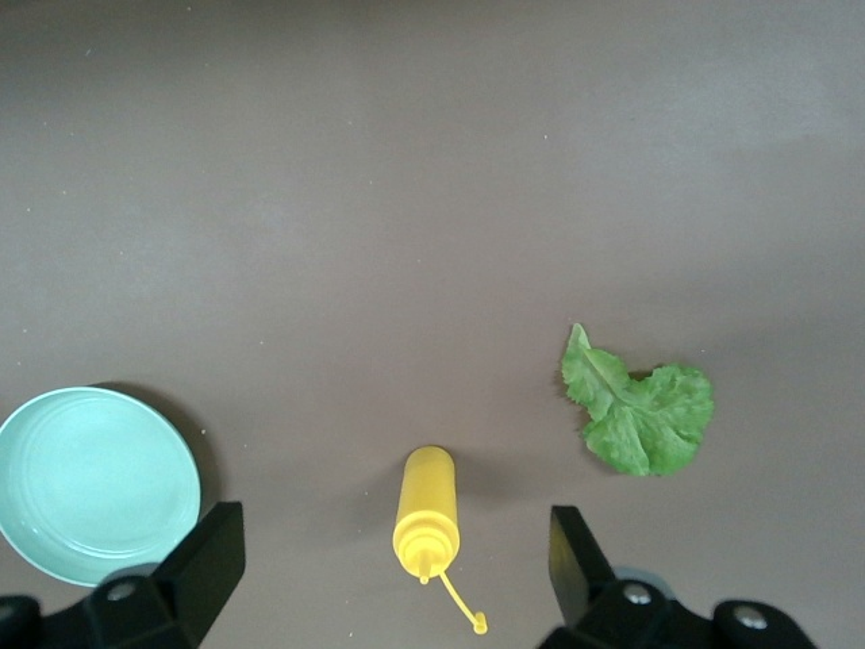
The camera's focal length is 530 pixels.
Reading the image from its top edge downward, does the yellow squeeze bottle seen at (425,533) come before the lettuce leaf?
No
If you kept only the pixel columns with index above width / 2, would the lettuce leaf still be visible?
Yes
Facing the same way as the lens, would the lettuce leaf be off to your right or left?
Right
